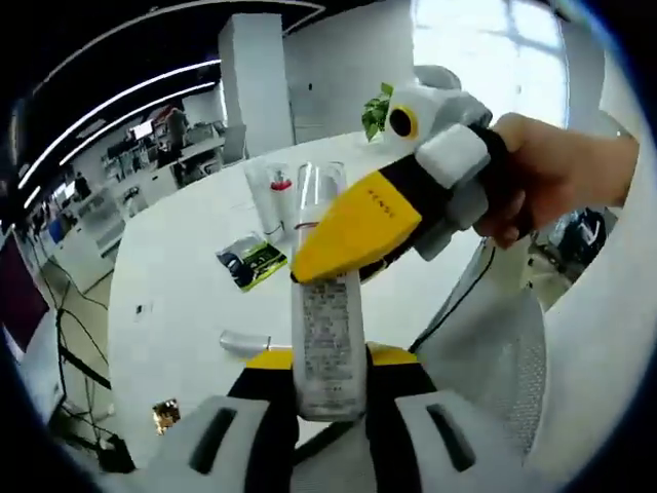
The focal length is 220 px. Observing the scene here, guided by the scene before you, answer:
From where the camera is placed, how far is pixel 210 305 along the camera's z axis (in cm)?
35.3

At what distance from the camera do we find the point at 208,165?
211.2 centimetres

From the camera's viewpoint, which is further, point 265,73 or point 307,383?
point 265,73

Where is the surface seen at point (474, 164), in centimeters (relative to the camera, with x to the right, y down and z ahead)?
(5.8, -3.3, 7.0)

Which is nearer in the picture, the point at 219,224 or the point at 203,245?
the point at 203,245

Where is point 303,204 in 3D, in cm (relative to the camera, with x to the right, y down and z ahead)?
(-1.4, -2.0, 10.0)

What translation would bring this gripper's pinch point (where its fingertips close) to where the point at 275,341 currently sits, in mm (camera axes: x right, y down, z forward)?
(-78, 84, 154)

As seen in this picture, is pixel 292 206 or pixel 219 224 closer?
pixel 292 206

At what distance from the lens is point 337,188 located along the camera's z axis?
105 mm

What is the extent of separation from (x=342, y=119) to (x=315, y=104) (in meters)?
0.609

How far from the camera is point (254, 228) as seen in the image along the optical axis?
0.539m

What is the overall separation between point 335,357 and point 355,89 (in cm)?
313.2

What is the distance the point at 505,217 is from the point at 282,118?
10.559 ft

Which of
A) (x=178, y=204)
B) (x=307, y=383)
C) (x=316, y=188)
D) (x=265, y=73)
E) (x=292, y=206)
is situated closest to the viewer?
(x=307, y=383)

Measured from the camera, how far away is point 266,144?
8.890 feet

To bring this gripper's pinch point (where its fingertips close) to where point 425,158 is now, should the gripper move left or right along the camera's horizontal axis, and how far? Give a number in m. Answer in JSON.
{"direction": "right", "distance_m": 0.039}

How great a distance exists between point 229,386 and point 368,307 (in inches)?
9.87

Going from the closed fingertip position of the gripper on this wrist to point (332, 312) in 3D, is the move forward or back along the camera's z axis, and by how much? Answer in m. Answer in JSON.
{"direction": "back", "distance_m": 0.040}

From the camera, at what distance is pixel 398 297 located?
0.346 meters

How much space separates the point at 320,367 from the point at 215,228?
23.46 inches

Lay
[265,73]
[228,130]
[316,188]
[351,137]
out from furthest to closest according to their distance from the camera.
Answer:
[265,73], [228,130], [351,137], [316,188]

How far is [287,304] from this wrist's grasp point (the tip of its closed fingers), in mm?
243

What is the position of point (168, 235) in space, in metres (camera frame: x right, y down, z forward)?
(-0.535, -0.036, 0.561)

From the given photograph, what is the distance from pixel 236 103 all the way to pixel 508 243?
3.118m

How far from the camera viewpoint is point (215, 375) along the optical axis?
0.821 ft

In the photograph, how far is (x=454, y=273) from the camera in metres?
0.370

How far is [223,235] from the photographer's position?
1.733 ft
